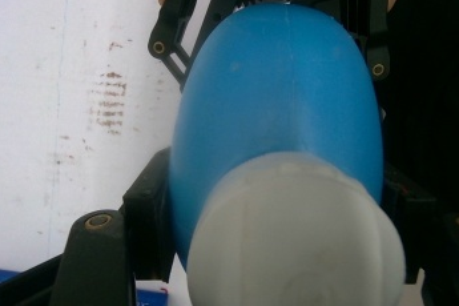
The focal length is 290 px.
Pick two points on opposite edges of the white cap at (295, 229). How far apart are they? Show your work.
Actual size ≈ 3.7 cm
Endpoints: (196, 229), (394, 229)
Size in pixels = 394 − 196 = 198 px
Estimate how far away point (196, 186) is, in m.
0.07
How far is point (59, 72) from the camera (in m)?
0.33
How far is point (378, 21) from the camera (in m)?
0.12
